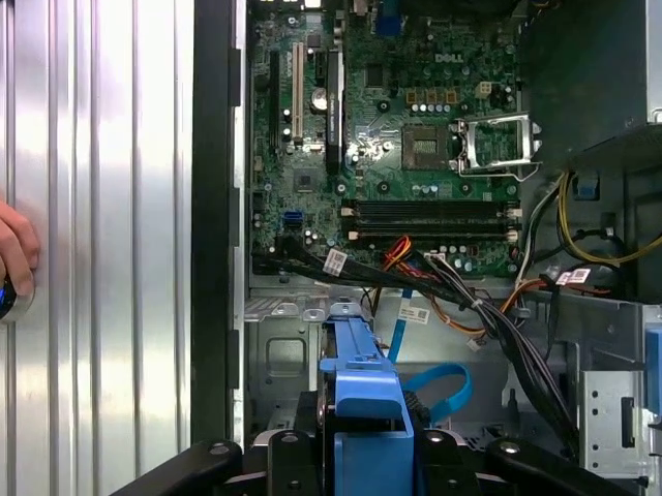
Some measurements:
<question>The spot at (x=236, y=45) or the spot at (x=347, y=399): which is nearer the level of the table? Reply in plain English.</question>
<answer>The one that's lower is the spot at (x=236, y=45).</answer>
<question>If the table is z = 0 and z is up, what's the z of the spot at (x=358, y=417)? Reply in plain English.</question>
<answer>Measured up from the table, the spot at (x=358, y=417) is at 27.3 cm.</answer>
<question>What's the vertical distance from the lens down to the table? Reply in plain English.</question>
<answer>The lens's height over the table is 38.9 cm.</answer>
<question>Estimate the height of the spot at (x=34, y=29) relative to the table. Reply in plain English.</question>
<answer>The spot at (x=34, y=29) is 0.0 cm above the table.</answer>
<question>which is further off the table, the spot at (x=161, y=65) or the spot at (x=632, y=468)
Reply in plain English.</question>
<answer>Of the spot at (x=161, y=65) and the spot at (x=632, y=468), the spot at (x=632, y=468) is higher.</answer>
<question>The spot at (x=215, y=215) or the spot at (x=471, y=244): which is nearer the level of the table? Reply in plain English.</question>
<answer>Of the spot at (x=215, y=215) and the spot at (x=471, y=244), the spot at (x=471, y=244) is lower.</answer>
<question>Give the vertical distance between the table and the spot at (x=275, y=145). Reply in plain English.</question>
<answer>Relative to the table, the height of the spot at (x=275, y=145) is 2.3 cm.</answer>
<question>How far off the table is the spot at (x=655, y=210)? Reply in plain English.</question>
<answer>Relative to the table, the height of the spot at (x=655, y=210) is 3.1 cm.</answer>
